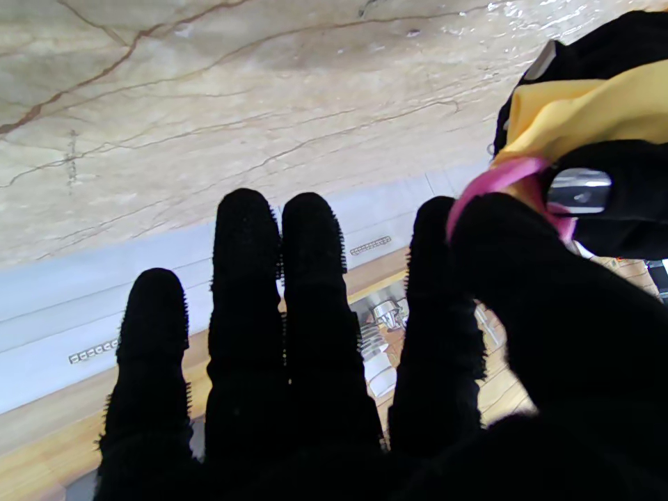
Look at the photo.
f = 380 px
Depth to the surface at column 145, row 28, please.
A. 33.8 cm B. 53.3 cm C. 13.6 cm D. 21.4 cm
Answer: C
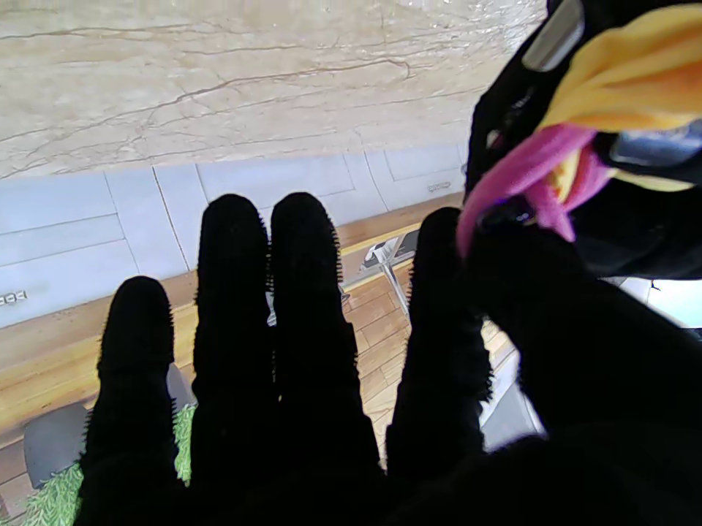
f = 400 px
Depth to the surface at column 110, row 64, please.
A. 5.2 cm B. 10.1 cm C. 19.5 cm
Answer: C
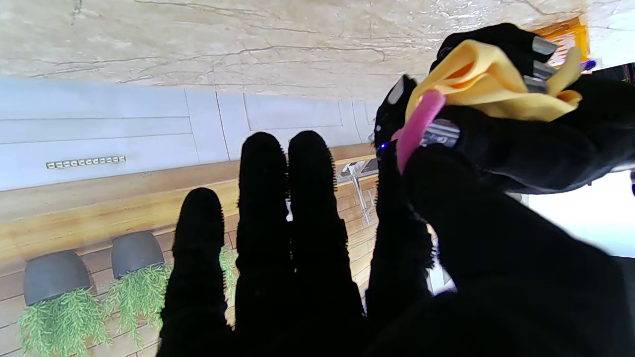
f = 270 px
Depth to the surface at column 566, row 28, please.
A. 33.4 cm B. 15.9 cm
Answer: A
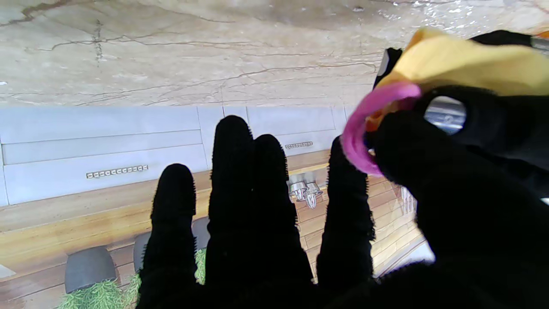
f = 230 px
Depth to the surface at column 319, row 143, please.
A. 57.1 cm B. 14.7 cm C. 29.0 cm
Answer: A
